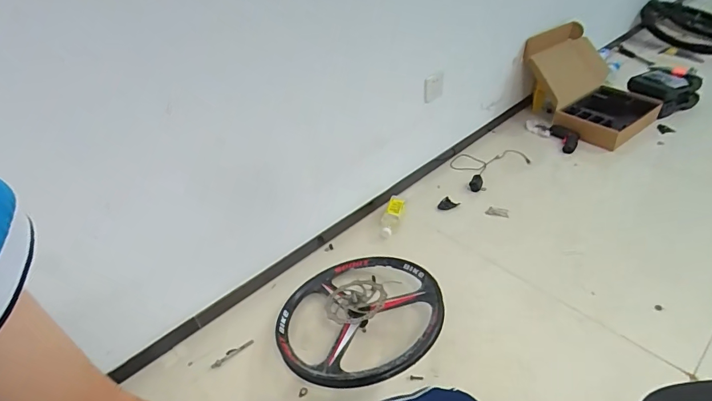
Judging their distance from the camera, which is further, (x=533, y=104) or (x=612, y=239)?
(x=533, y=104)

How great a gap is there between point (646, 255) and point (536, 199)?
0.362 meters

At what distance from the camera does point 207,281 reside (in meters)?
1.064

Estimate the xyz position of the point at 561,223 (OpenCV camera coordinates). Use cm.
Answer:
(64.4, 7.3, 133.7)

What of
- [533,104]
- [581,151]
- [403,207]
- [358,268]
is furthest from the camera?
[533,104]

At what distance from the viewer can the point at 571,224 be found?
1.325 meters

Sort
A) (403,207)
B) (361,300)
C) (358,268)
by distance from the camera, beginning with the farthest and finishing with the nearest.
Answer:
(403,207)
(358,268)
(361,300)

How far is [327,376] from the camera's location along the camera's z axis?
0.906 m

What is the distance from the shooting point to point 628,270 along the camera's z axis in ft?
3.851

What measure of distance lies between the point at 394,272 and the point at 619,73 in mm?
1782

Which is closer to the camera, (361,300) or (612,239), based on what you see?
(361,300)

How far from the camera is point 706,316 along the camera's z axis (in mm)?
1044

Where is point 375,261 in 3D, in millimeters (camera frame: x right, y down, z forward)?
(55, 177, 1226)

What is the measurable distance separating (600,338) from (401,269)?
49.9cm

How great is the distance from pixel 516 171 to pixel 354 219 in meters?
0.666

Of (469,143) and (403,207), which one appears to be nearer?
(403,207)

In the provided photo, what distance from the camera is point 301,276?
49.39 inches

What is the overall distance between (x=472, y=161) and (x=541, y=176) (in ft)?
0.853

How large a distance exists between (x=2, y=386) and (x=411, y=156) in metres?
1.539

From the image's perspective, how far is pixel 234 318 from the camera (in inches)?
45.46

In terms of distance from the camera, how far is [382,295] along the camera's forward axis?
104.7 cm

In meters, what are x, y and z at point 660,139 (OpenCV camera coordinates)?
(1.208, -0.243, 1.686)

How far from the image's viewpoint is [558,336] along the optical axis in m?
1.053
